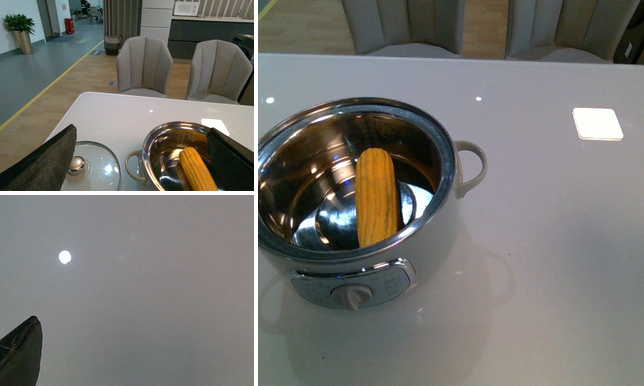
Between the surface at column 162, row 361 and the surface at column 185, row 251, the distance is 15.8 cm.
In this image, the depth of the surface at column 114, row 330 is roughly 46.2 cm.
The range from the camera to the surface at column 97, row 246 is 52.7 cm.
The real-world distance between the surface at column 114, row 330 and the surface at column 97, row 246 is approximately 13.4 cm.
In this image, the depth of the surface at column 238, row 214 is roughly 50.9 cm.
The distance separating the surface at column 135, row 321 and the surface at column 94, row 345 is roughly 5.9 cm.
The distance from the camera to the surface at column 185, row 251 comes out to 49.8 cm.
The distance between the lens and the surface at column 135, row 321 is 46.3 cm.
